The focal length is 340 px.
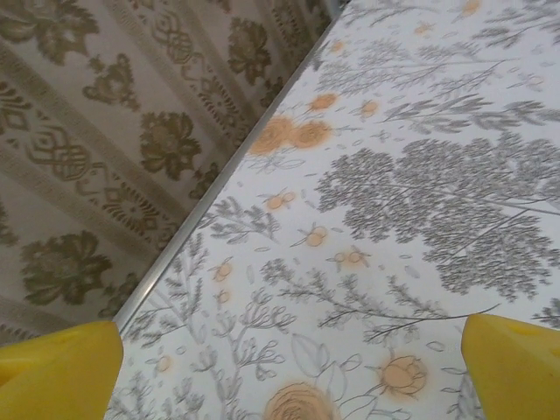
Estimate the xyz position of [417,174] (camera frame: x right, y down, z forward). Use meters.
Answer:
(0.086, -0.023, 0.216)

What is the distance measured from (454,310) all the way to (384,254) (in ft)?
0.152

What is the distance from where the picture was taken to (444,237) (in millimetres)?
186

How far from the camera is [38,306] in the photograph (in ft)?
0.893

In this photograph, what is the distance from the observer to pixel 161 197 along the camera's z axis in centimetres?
33.4

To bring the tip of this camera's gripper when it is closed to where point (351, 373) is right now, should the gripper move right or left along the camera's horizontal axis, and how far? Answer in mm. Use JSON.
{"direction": "right", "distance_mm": 32}

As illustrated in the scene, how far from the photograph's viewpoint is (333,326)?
0.602 ft

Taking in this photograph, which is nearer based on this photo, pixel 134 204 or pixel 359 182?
pixel 359 182

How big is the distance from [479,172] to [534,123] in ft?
0.151

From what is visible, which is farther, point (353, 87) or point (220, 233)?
point (353, 87)

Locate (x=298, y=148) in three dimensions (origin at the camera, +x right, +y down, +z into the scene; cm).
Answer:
(1.3, -5.0, 27.6)

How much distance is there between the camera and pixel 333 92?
0.981 feet

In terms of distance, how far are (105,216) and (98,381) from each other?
240mm

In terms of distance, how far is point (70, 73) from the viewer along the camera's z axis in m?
0.251

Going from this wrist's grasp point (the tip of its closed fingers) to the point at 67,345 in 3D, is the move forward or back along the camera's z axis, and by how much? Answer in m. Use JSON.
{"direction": "back", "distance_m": 0.017}

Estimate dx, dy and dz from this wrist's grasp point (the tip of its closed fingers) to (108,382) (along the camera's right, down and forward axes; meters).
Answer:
(-0.048, 0.011, -0.005)

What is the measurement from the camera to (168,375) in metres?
0.208

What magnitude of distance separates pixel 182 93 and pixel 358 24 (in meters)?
0.191

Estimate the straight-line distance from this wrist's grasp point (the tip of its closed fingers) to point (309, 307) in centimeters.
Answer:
10.5

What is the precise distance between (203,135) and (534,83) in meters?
0.281

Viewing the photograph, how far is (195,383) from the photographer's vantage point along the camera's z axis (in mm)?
198

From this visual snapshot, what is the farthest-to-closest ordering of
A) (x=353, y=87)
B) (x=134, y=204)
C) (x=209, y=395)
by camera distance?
(x=134, y=204), (x=353, y=87), (x=209, y=395)

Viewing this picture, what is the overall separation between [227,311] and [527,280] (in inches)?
6.47

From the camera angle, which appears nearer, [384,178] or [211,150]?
[384,178]

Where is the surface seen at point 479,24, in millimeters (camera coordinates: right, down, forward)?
(158, -149, 270)

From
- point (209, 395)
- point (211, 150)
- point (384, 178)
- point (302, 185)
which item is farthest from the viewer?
point (211, 150)

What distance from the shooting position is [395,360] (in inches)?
6.39
